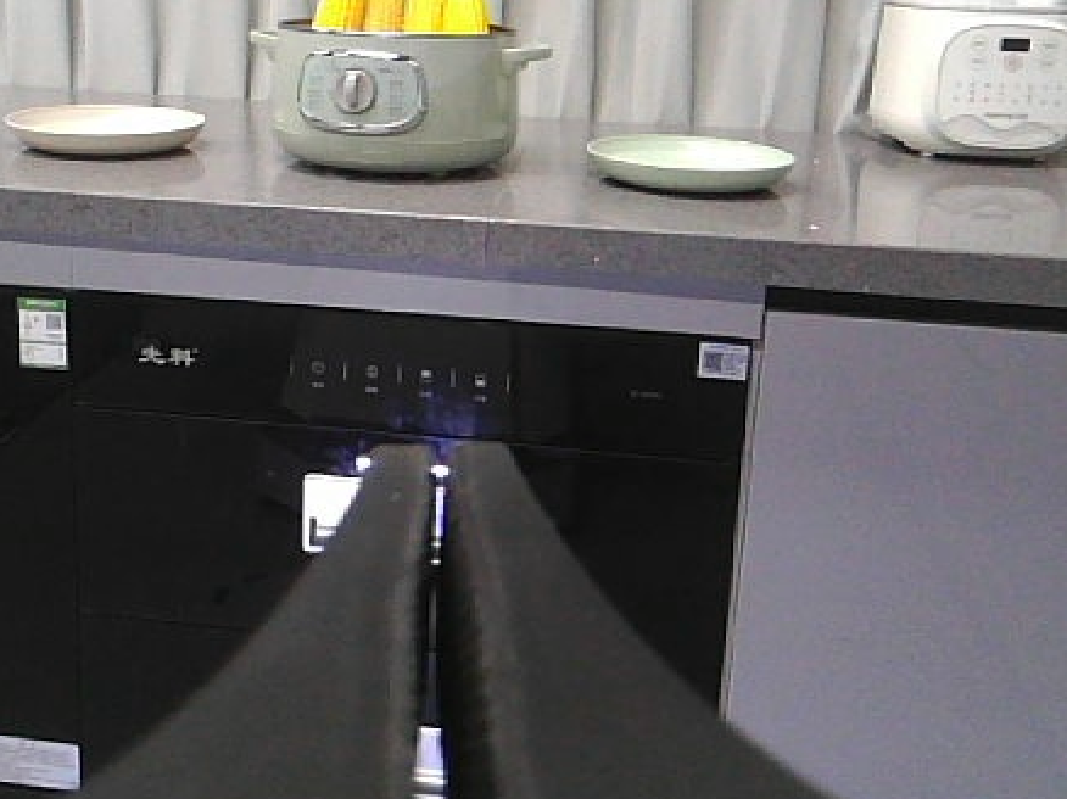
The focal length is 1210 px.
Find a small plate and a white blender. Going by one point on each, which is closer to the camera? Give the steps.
Small plate: pixel (732, 171), depth ≈ 108.3 cm
White blender: pixel (982, 40), depth ≈ 129.7 cm
Depths: 108.3 < 129.7
Answer: small plate
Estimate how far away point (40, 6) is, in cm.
166.3
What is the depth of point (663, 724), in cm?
7.3
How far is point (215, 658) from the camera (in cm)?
113.2
